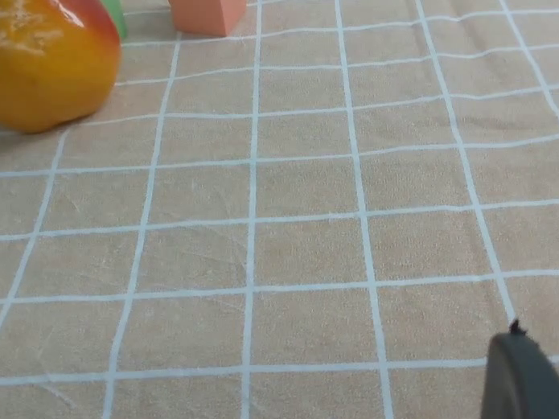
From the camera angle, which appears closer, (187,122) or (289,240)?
(289,240)

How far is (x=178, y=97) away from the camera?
39.0 cm

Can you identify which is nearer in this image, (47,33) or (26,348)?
(26,348)

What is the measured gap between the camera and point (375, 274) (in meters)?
0.284

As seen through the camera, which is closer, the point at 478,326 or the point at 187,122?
the point at 478,326

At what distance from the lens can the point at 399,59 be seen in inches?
15.67

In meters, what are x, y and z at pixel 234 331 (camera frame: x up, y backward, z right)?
(-0.045, -0.268, -0.017)

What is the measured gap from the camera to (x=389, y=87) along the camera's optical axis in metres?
0.379

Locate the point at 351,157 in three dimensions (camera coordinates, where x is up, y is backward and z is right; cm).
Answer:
(2.4, -33.9, 3.3)

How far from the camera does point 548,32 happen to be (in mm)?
405

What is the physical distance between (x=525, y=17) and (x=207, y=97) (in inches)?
7.37

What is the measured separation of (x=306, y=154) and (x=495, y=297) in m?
0.115

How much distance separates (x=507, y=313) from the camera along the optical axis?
0.868 ft

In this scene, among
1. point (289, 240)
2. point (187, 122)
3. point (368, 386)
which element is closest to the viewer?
point (368, 386)

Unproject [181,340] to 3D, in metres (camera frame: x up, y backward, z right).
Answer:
(-0.048, -0.267, -0.036)

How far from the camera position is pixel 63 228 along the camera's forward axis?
31.8 cm

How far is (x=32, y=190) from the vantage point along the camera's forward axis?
0.341 metres

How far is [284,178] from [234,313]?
0.080 meters

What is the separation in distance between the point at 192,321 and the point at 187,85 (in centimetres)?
16.7

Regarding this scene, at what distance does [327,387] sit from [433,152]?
13.6 centimetres

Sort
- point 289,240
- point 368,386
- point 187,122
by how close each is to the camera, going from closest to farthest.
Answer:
point 368,386 → point 289,240 → point 187,122

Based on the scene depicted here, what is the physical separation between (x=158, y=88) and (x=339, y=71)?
0.099 meters

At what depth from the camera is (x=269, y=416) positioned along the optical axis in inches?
9.49
